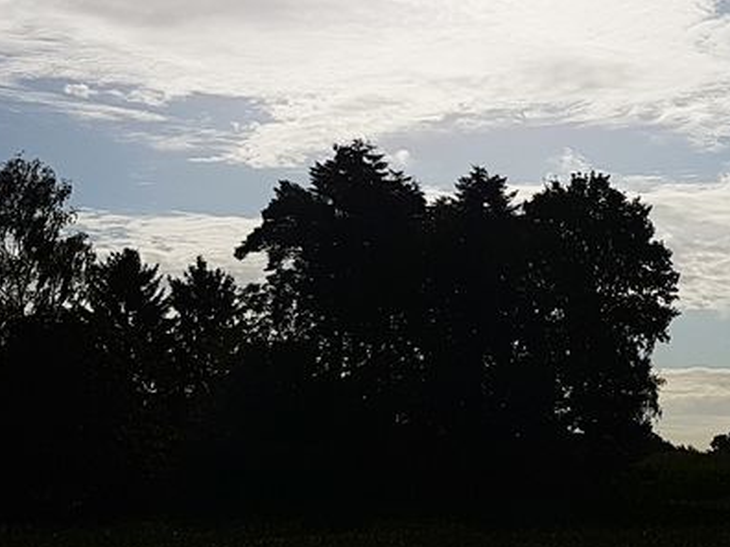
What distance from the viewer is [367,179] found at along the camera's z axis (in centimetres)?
7919

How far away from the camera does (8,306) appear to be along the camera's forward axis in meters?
73.2

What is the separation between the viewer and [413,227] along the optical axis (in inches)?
3069

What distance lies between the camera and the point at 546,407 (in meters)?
75.7

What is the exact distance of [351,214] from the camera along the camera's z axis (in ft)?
257
